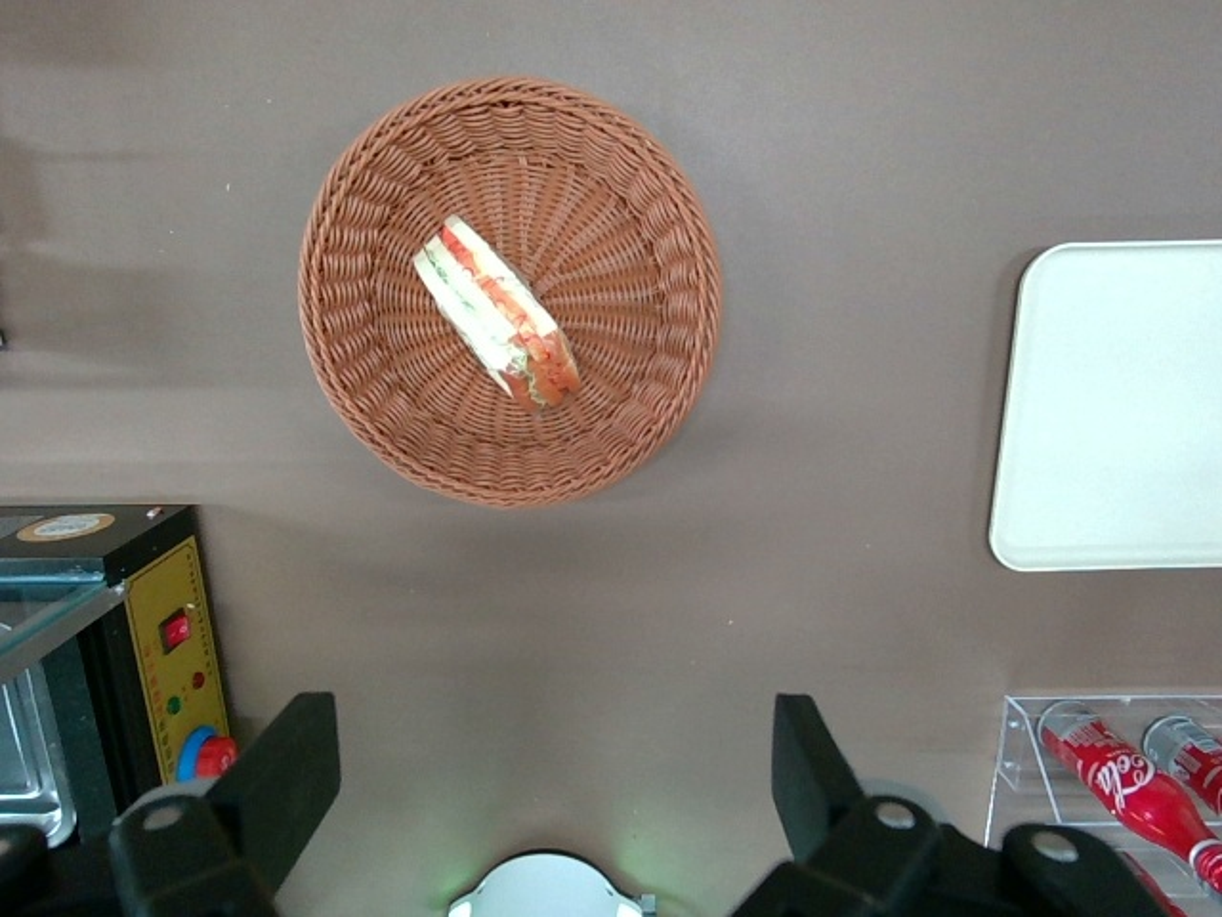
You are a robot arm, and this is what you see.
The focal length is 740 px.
> How far off is the cream tray from whoever took this picture? Answer in centimeters.
58.8 centimeters.
> Would a ruler show the reddish-brown wicker basket as wider than 20 centimeters? (yes/no)
Yes.
> How far away from the viewer does the reddish-brown wicker basket sit? Answer in centimeters.
55.8 centimeters.
> Which of the sandwich and the red switch is at the front, depth-wise?
The sandwich.
